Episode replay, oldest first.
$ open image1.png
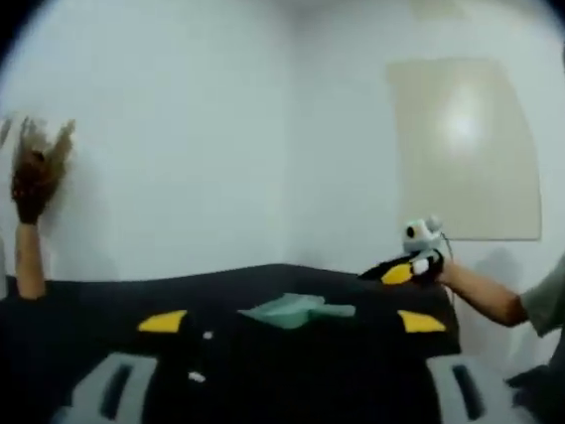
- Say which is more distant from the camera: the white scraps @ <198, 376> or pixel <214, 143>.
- Pixel <214, 143> sits farther back.
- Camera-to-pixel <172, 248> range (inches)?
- That's 21.5 inches.
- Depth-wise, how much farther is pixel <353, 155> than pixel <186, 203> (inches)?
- It's 7.2 inches deeper.
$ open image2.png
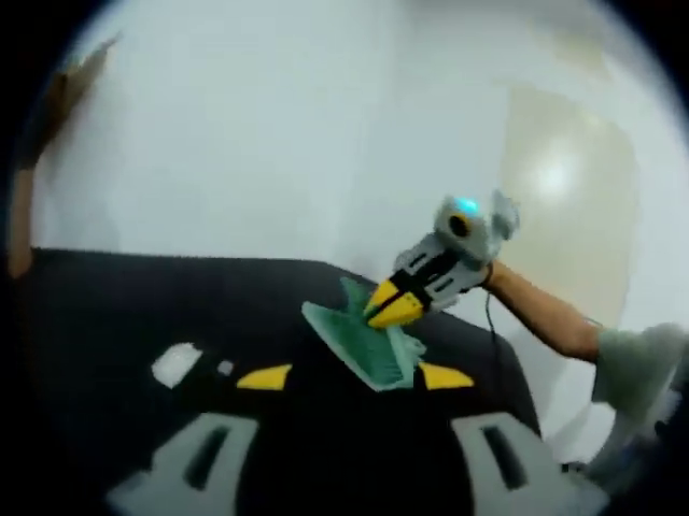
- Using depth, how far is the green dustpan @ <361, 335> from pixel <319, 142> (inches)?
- Estimated: 23.3 inches.
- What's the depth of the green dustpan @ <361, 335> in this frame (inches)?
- 8.4 inches.
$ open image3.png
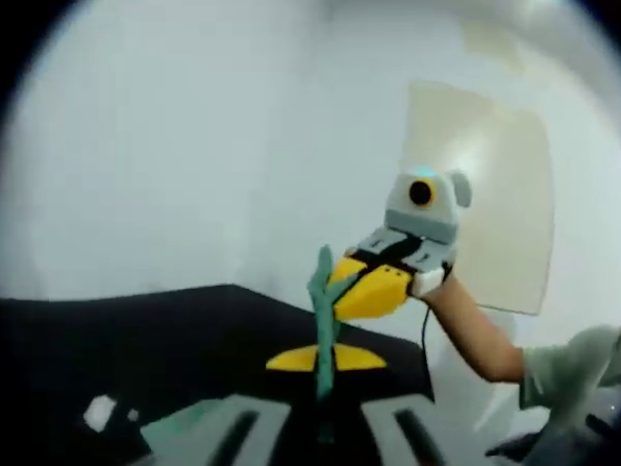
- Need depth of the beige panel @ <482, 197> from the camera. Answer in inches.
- 20.1 inches from the camera.
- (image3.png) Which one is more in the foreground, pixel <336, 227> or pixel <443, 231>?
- It looks like pixel <443, 231> is nearer.
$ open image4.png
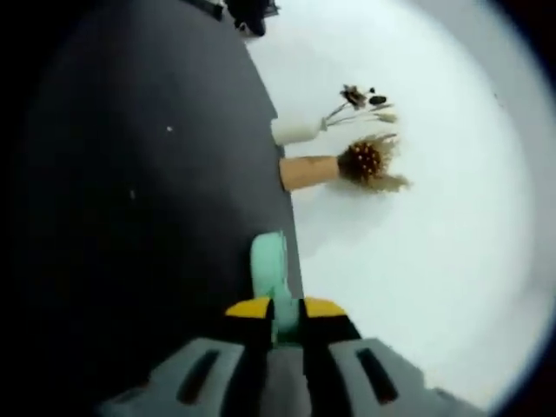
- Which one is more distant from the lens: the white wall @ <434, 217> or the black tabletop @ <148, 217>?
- The farther one is the white wall.
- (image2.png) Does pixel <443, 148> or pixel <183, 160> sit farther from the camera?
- Pixel <443, 148> is more distant.
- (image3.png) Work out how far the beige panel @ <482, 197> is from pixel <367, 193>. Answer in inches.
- Estimated: 14.9 inches.
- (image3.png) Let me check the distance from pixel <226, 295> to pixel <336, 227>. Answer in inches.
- Straight line: 16.1 inches.
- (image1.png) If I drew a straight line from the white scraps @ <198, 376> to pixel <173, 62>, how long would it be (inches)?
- Estimated: 31.5 inches.
